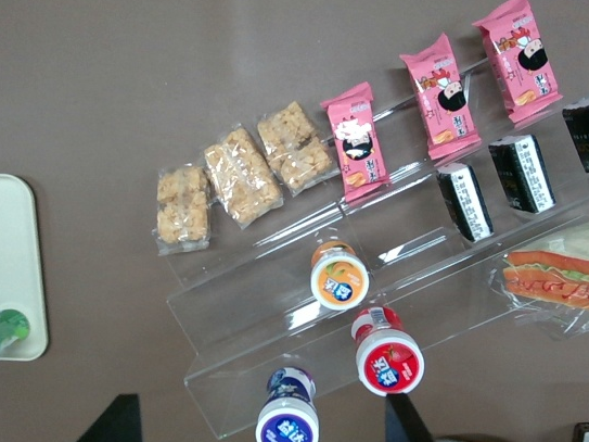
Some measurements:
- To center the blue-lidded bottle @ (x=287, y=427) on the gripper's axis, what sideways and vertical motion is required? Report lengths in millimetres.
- Right 4 millimetres, down 121 millimetres.
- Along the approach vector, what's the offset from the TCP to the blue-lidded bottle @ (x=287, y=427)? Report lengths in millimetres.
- Approx. 190 millimetres.
